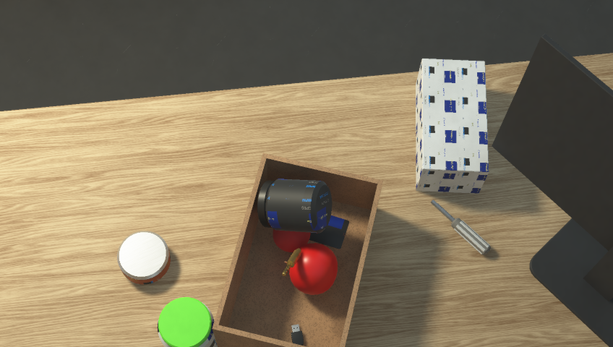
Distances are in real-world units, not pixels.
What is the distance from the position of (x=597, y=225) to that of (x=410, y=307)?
32.7 cm

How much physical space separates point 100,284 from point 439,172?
592mm

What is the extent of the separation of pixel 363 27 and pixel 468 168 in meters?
1.115

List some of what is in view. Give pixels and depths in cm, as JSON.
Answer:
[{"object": "can", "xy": [144, 257], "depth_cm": 157.7}, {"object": "box", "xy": [451, 126], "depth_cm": 161.2}]

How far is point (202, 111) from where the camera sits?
1.724m

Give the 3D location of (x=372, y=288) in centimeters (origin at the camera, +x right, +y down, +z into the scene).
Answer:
(11.0, 19.2, 159.8)

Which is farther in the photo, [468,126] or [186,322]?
[468,126]

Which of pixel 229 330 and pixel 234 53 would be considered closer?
pixel 229 330

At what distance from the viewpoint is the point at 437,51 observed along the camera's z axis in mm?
2594

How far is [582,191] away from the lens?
1468mm

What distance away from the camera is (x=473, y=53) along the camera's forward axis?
259.3 cm

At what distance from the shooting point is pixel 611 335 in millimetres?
1561

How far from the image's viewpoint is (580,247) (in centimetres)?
162.1

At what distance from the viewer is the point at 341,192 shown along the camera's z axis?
1.613 m

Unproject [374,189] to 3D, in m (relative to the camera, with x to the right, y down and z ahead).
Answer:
(0.110, 0.027, 1.568)

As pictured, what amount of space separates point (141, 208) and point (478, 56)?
1.262 metres

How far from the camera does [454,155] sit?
1591 millimetres

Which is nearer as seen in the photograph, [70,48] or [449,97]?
[449,97]
